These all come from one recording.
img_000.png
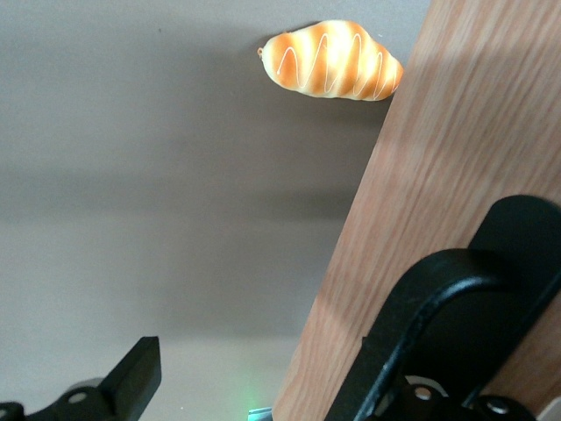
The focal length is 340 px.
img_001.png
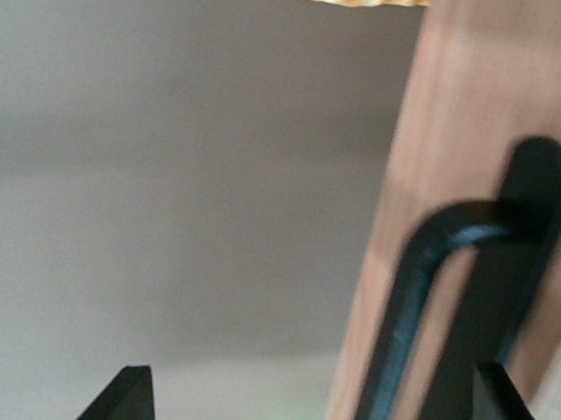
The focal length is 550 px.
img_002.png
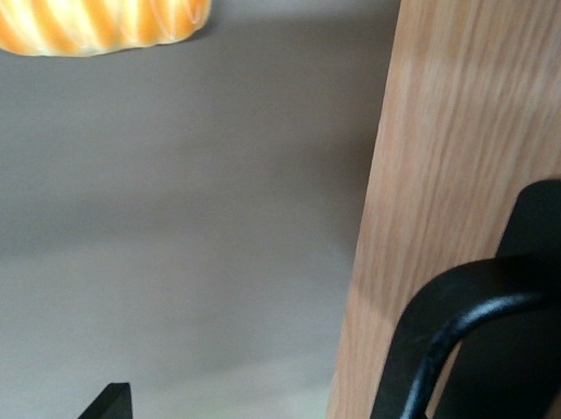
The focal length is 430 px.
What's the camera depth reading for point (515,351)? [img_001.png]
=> 15.8 cm
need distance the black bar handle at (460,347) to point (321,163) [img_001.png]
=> 26.6 cm
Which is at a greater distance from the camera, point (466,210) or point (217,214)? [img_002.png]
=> point (217,214)
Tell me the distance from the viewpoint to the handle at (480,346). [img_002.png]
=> 12.7 cm
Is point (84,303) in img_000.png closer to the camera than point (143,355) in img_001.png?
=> yes
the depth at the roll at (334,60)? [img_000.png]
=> 27.6 cm
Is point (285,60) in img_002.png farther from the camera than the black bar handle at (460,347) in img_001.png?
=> yes
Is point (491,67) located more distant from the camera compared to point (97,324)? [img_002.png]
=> no
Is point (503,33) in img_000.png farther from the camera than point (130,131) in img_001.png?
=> no
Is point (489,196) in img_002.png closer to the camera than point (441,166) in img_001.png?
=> yes
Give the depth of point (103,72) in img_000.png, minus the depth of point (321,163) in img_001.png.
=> -15.1 cm
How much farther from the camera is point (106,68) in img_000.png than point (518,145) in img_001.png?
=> 12.1 cm
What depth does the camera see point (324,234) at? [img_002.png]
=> 40.2 cm
